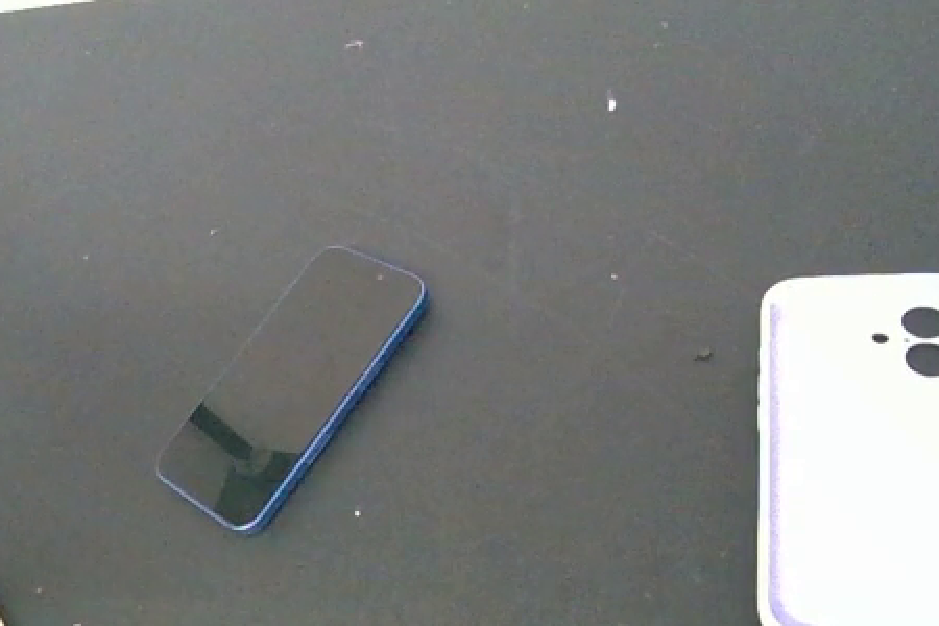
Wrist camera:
The 3D distance between the blue phone at [332, 330] and the phone case at [885, 528] comes to 9.6 inches.
Taking its longest dimension, the blue phone measures about 5.8 inches.
The range from the camera to the blue phone is 15.5 inches.
